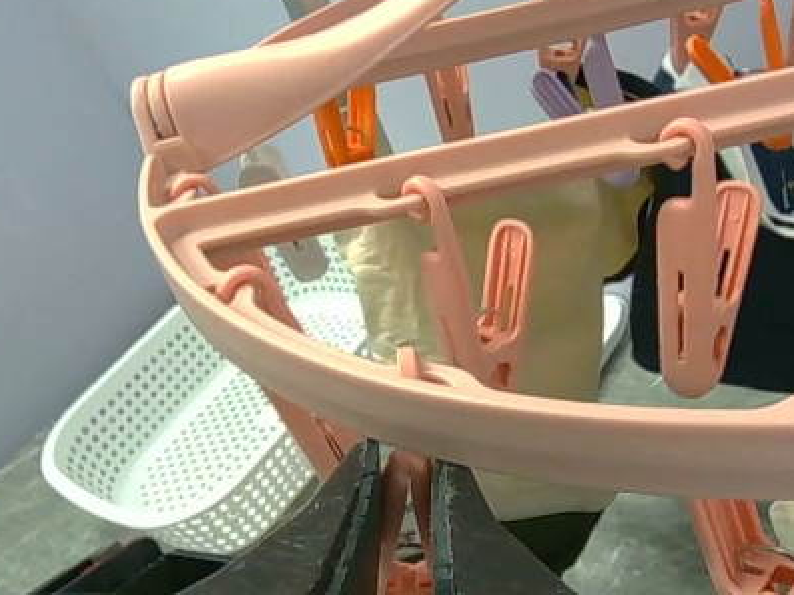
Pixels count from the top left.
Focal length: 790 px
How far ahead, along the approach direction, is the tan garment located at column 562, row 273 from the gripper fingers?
Approx. 0.078 meters.

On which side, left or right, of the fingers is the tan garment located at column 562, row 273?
Right, no doubt.

